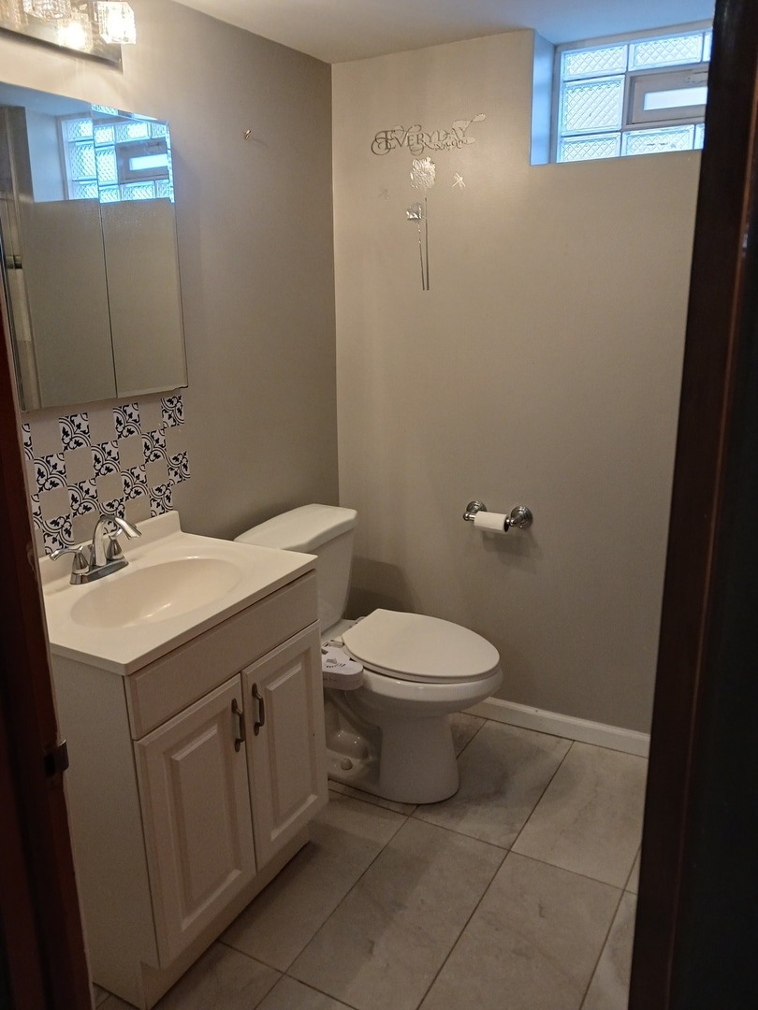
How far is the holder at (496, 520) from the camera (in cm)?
250.7
